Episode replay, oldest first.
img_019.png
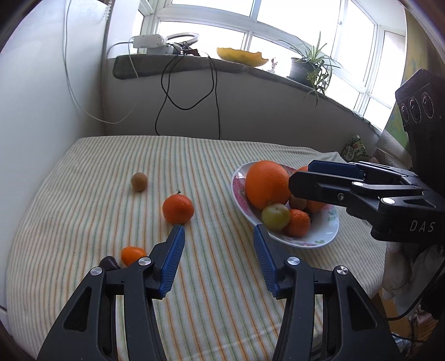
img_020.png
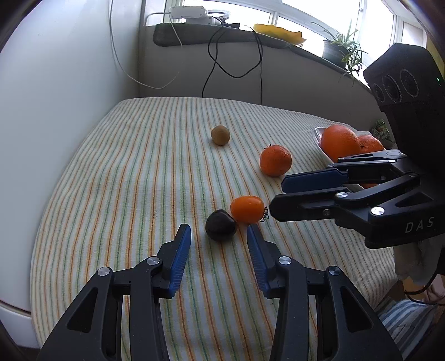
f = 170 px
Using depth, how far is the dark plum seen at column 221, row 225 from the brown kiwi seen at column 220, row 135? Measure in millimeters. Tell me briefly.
129 millimetres or so.

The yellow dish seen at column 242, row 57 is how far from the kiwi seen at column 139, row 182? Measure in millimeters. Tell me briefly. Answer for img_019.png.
Around 512 millimetres.

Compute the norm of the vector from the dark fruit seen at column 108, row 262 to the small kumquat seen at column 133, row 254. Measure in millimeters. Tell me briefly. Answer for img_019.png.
The distance is about 26 millimetres.

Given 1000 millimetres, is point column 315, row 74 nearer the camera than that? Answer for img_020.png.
Yes

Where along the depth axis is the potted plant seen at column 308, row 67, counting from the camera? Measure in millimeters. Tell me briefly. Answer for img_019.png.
Depth: 451 millimetres.

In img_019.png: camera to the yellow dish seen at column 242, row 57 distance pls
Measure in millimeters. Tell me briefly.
That's 448 millimetres.

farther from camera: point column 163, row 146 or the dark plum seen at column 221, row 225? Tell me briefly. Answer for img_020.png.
Point column 163, row 146 is the more distant one.

